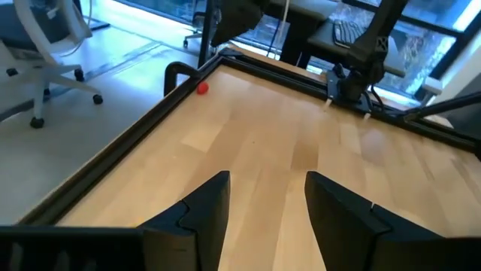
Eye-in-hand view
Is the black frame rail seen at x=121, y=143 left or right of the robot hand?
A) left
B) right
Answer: A
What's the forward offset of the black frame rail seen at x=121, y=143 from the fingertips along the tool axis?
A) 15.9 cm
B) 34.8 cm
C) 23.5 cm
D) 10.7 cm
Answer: C
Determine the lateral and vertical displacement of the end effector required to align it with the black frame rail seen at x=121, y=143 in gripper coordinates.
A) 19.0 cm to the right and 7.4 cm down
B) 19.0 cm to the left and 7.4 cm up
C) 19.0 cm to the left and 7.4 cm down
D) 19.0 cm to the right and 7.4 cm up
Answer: C
